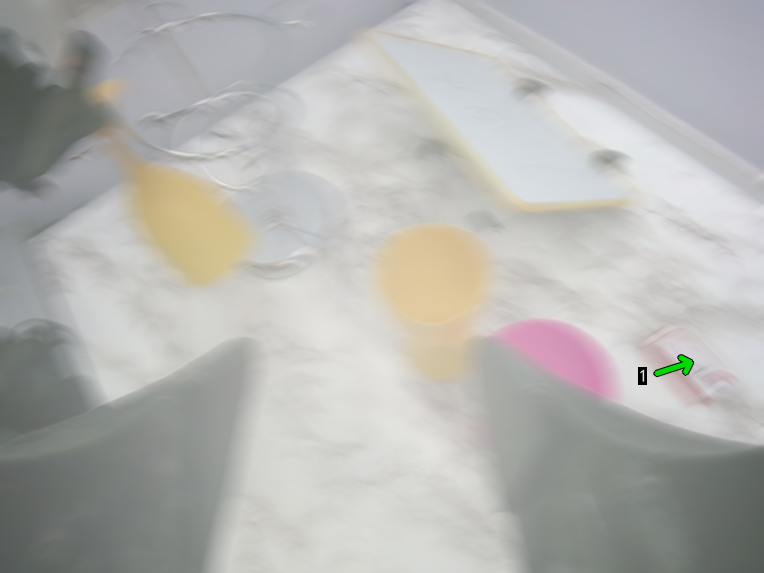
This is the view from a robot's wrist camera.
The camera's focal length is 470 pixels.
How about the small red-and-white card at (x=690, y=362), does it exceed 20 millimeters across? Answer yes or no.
Yes
